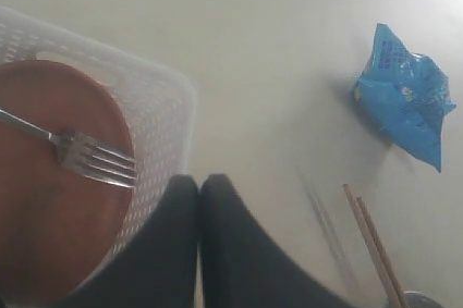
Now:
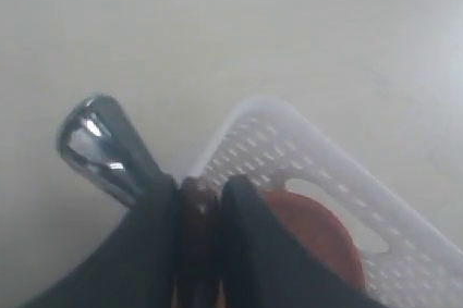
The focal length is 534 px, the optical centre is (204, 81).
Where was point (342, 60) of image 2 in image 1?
[125, 19]
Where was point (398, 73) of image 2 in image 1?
[174, 25]
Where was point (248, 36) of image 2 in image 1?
[42, 7]
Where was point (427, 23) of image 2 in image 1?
out of view
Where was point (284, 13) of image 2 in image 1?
out of view
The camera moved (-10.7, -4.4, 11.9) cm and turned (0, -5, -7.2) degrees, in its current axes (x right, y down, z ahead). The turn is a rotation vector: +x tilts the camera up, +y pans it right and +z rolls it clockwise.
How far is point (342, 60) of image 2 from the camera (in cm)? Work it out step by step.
Same point in image 1: (125, 19)
Lens distortion: small
Corrected for the turn = (125, 19) rotated by (0, 5, 7.2) degrees = (180, 13)
Parallax in x = 180 − 342 = -162 px
Pixels from centre = 180 − 204 = -24 px
Depth = (focal length × move right − pixels from centre × move ahead) ÷ parallax = (534 × (-10.7) − (-24) × 11.9) ÷ (-162) = (-5713.8 − (-285.6)) ÷ (-162) = -5428.2 ÷ (-162) = 33.5 cm
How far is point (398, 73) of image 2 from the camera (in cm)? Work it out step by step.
Same point in image 1: (174, 25)
Lens distortion: small
Corrected for the turn = (174, 25) rotated by (0, 5, 7.2) degrees = (228, 25)
Parallax in x = 228 − 398 = -170 px
Pixels from centre = 228 − 204 = 24 px
Depth = (focal length × move right − pixels from centre × move ahead) ÷ parallax = (534 × (-10.7) − 24 × 11.9) ÷ (-170) = (-5713.8 − 285.6) ÷ (-170) = -5999.4 ÷ (-170) = 35.3 cm
